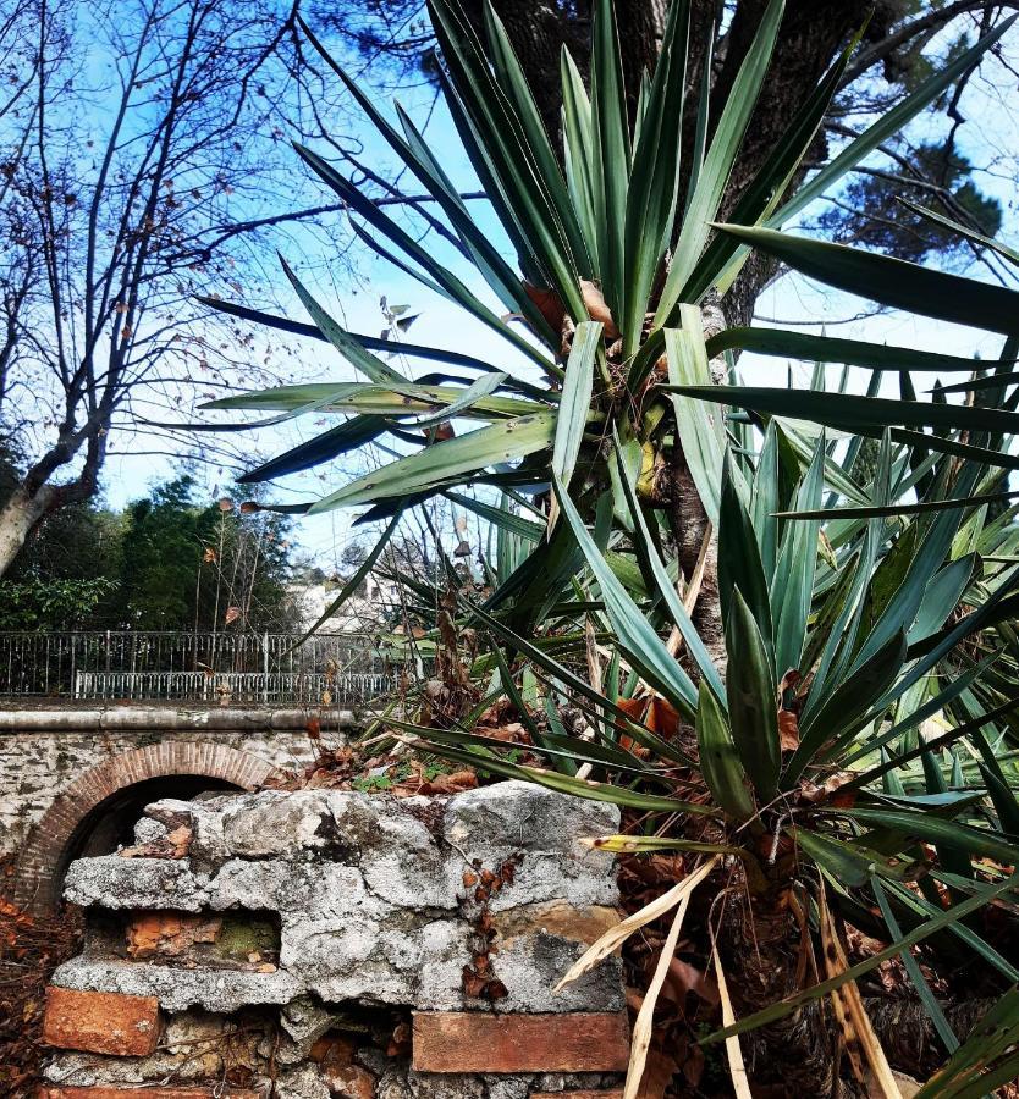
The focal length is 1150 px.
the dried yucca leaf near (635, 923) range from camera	111.1 centimetres
